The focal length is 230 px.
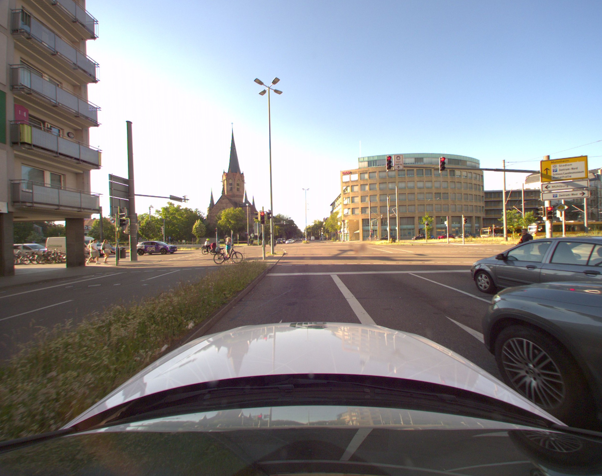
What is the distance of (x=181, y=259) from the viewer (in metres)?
19.4

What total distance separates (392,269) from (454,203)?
73.0 m

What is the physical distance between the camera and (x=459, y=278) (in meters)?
7.73

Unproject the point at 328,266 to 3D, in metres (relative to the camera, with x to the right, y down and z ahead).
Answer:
(1.17, 1.46, 11.23)

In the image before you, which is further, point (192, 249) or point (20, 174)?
point (192, 249)

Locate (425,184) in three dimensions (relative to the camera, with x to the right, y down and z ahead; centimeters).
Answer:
(3585, -1533, 6712)

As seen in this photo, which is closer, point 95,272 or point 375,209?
point 95,272

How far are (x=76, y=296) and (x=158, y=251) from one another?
22.4 meters

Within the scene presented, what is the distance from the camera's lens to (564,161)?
13.6 metres

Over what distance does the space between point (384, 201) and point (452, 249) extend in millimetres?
50235

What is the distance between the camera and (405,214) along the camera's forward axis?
220ft

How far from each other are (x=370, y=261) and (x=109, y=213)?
1971cm

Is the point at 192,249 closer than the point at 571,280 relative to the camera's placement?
No

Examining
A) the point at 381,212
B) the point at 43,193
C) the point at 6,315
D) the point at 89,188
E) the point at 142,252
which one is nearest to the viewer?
the point at 6,315

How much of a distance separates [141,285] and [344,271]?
305 inches

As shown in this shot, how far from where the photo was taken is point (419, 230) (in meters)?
67.0

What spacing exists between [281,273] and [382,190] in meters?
65.1

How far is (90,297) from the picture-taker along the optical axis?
6.46 metres

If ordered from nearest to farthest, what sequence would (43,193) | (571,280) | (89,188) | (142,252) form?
(571,280) → (43,193) → (89,188) → (142,252)

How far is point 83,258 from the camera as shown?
48.0 ft

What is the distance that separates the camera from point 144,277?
1002 centimetres

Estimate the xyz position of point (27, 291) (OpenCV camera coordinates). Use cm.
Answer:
(-978, 190, 792)

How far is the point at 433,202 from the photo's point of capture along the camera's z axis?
67.2 m
